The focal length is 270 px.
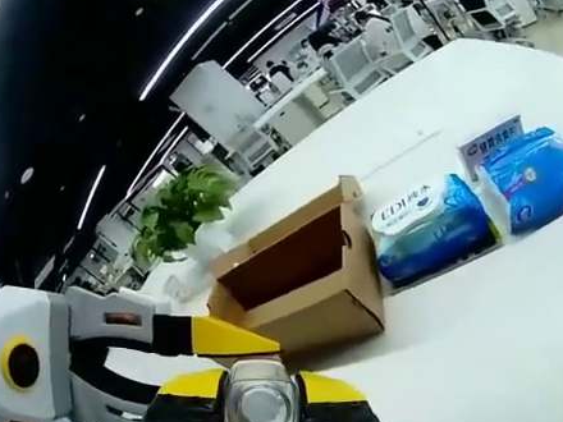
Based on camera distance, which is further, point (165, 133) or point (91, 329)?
point (165, 133)

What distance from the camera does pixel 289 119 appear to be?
123.22 inches

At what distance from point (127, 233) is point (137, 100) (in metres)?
2.785

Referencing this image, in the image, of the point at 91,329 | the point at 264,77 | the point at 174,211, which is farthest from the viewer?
the point at 264,77

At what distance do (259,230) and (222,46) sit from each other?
5794 mm

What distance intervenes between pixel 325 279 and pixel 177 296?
1.936ft

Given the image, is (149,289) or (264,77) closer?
(149,289)

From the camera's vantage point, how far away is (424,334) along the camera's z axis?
0.234 meters

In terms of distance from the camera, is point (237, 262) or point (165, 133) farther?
point (165, 133)

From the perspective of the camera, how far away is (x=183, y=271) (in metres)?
1.093

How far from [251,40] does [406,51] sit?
14.799 ft

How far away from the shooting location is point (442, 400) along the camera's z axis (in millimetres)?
166

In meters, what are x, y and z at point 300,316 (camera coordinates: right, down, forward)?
(0.021, 0.113, 0.275)

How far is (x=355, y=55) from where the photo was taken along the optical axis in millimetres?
2277

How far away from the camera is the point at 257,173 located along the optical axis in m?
3.803

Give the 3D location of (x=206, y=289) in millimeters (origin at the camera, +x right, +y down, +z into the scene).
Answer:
(-221, 231, 753)

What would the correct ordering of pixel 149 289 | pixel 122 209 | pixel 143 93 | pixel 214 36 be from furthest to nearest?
1. pixel 122 209
2. pixel 214 36
3. pixel 143 93
4. pixel 149 289

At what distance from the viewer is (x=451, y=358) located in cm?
19.2

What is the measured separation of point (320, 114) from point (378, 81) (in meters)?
1.472

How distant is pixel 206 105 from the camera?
518.4 cm

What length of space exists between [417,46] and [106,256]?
6.425 metres

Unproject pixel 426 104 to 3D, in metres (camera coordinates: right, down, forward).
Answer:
(0.367, -0.280, 0.579)

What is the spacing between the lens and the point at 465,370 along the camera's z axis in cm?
17.2
